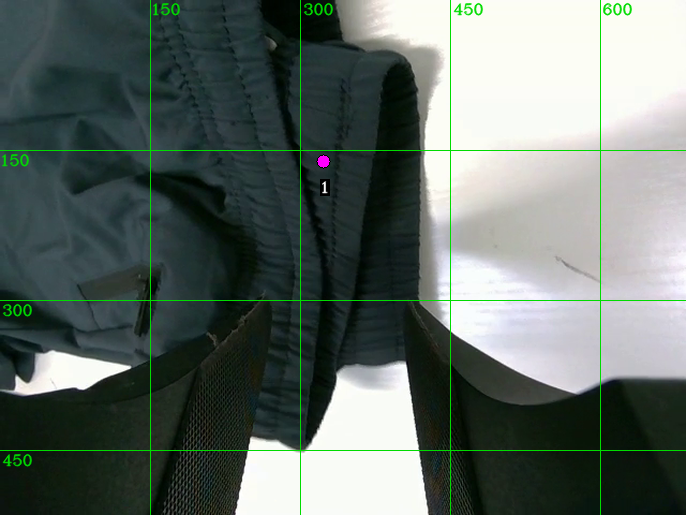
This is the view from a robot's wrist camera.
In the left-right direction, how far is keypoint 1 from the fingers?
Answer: Left by 0.7 cm
